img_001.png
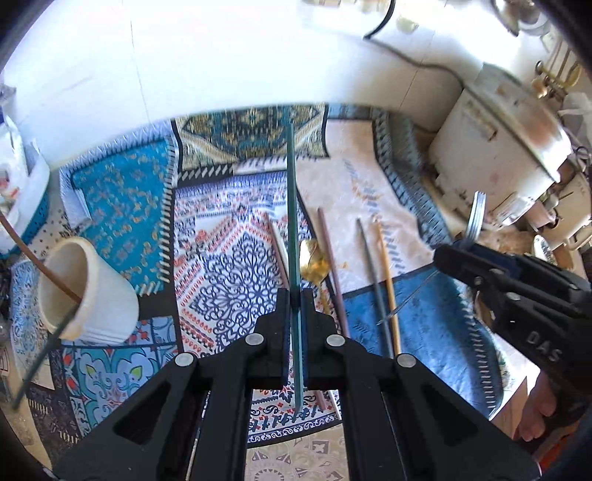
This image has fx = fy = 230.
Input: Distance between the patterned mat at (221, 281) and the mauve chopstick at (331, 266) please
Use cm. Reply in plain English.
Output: Straight-line distance, the patterned mat at (221, 281) to the mauve chopstick at (331, 266): 12.3 cm.
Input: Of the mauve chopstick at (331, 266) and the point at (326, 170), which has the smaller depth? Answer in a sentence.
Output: Looking at the mauve chopstick at (331, 266) and the point at (326, 170), the camera sits closer to the mauve chopstick at (331, 266).
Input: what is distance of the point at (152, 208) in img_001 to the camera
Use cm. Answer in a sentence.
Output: The point at (152, 208) in img_001 lies at roughly 26.0 cm from the camera.
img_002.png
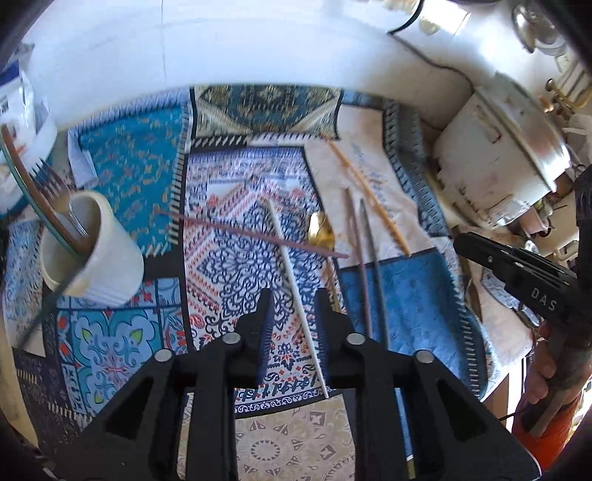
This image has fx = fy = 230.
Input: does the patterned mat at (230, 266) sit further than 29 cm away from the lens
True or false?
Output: False
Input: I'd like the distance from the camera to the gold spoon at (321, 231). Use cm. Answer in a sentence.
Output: Measured from the camera, the gold spoon at (321, 231) is 25.8 cm away.
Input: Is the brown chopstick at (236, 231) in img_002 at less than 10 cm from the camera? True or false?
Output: False
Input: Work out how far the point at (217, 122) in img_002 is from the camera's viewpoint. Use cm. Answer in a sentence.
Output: The camera sees the point at (217, 122) in img_002 at a depth of 31.4 cm.
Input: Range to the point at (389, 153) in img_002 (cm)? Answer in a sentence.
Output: Along the camera's viewing axis, the point at (389, 153) in img_002 is 38.2 cm out.
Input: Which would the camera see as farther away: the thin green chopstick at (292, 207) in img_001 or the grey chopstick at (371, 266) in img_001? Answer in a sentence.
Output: Comparing how far the thin green chopstick at (292, 207) in img_001 and the grey chopstick at (371, 266) in img_001 are from the camera, the farther is the grey chopstick.
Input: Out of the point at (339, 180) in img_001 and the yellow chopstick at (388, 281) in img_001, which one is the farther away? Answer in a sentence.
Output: From the camera's viewpoint, the farther of the point at (339, 180) in img_001 and the yellow chopstick at (388, 281) in img_001 is the point at (339, 180) in img_001.
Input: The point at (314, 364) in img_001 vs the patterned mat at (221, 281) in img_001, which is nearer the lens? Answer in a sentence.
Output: Between the point at (314, 364) in img_001 and the patterned mat at (221, 281) in img_001, the lens is nearest to the point at (314, 364) in img_001.
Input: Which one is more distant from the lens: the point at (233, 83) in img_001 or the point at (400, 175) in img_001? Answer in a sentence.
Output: From the camera's viewpoint, the farther of the point at (233, 83) in img_001 and the point at (400, 175) in img_001 is the point at (400, 175) in img_001.
